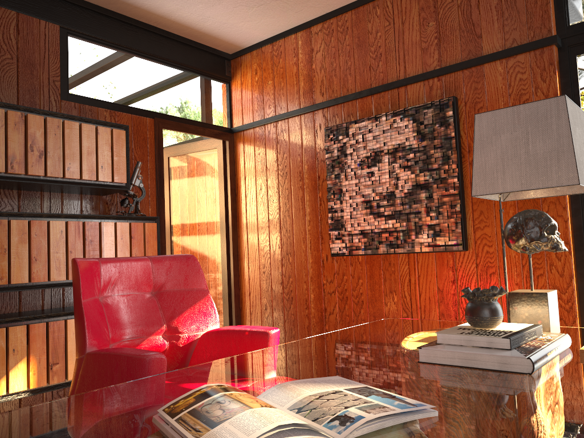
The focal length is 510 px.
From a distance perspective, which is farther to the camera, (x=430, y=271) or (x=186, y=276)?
(x=430, y=271)

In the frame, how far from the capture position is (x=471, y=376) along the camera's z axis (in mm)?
1147

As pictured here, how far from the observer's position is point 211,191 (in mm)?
4122

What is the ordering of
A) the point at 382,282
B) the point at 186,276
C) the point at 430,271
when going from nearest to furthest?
the point at 186,276 < the point at 430,271 < the point at 382,282

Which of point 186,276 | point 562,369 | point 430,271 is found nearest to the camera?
point 562,369

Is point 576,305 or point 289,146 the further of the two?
point 289,146

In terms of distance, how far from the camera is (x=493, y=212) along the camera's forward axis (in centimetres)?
273

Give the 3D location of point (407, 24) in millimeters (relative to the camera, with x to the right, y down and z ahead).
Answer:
(707, -1193, 3097)

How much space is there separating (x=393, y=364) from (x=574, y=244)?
1689mm

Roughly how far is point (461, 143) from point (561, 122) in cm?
137

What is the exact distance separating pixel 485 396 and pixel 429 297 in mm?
2018

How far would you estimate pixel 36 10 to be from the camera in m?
2.95

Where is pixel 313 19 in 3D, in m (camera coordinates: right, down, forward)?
(0.15, -1.40, 3.55)

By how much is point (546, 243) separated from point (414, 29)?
191 cm

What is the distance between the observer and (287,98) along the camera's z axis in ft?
12.2

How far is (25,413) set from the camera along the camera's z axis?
102 cm

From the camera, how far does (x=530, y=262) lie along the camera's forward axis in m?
1.67

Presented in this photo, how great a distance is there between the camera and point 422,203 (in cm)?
293

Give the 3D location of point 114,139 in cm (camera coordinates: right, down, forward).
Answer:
(-102, -46, 292)

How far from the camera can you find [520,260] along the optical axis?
2634mm

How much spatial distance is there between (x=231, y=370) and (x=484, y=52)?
2.31 metres

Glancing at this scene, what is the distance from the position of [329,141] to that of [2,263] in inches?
79.7

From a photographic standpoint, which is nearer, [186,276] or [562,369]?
[562,369]
